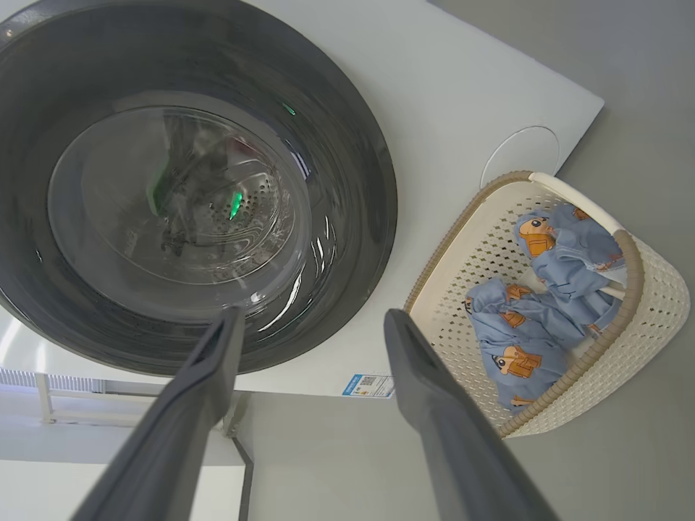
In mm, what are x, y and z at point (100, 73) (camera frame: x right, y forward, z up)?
(-200, 270, 154)

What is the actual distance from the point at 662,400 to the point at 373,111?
39.5 cm

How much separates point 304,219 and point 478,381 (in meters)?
0.318

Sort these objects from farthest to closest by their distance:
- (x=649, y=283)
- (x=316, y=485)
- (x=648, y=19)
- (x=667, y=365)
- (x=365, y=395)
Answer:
(x=316, y=485), (x=365, y=395), (x=648, y=19), (x=667, y=365), (x=649, y=283)

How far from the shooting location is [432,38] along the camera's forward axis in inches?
14.06

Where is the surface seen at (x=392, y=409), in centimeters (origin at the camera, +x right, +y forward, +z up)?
(8.7, 73.4, -29.7)

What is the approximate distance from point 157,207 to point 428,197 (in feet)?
1.094

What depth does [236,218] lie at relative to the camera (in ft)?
1.498

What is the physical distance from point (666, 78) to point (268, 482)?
4.894ft

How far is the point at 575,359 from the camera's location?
1.384 ft

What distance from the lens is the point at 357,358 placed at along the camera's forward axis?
0.613 metres

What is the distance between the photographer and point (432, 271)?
0.516 m

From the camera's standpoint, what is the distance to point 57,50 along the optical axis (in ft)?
0.799

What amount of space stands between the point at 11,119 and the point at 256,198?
9.73 inches

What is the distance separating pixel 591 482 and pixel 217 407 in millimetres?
479

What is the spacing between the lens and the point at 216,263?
49.1 centimetres

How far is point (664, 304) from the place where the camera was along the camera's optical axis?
1.102 ft

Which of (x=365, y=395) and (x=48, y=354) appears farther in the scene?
(x=365, y=395)

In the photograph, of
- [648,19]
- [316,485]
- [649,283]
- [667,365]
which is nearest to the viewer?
[649,283]

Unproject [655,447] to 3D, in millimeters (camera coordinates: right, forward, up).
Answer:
(290, 365, -177)

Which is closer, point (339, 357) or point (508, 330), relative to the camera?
point (508, 330)

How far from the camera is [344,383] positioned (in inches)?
25.45
